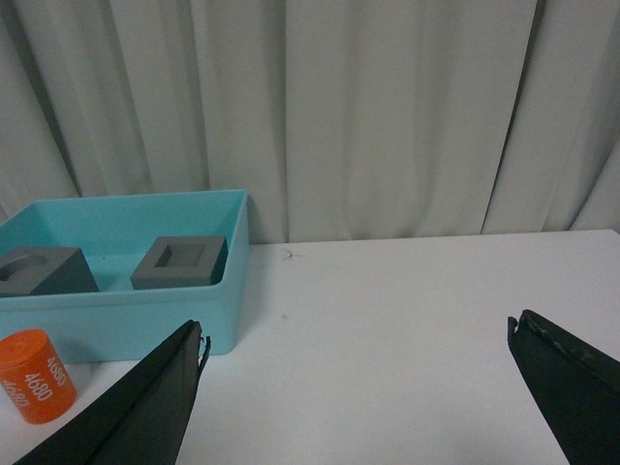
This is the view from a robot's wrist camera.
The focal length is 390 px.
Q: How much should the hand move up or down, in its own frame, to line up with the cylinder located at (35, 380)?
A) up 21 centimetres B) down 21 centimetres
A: B
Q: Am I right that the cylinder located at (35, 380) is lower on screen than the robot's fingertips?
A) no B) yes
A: B
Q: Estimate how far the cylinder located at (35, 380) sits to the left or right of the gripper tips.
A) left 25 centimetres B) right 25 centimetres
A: A
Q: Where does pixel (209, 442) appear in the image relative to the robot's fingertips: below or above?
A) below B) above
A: A
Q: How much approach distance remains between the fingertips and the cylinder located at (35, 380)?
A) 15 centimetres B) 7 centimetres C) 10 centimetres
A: A
